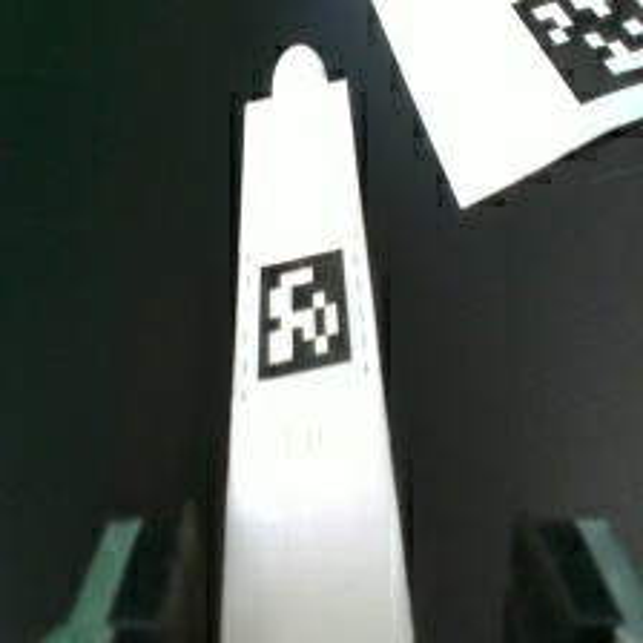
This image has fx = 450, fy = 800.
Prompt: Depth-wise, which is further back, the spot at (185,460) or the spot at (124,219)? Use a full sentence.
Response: Of the spot at (185,460) and the spot at (124,219), the more remote from the camera is the spot at (124,219).

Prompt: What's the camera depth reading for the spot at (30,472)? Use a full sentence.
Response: In camera coordinates, the spot at (30,472) has a depth of 0.128 meters.

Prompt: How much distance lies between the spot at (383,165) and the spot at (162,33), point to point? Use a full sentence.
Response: Going straight from the spot at (383,165) to the spot at (162,33) covers 0.130 meters.

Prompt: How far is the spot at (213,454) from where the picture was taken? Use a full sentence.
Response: The camera sees the spot at (213,454) at a depth of 0.124 meters.

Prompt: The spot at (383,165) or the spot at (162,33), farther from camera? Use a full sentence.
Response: Looking at the spot at (383,165) and the spot at (162,33), the one further back is the spot at (162,33).

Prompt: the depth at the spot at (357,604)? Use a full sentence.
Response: From where the picture was taken, the spot at (357,604) is about 0.072 meters away.

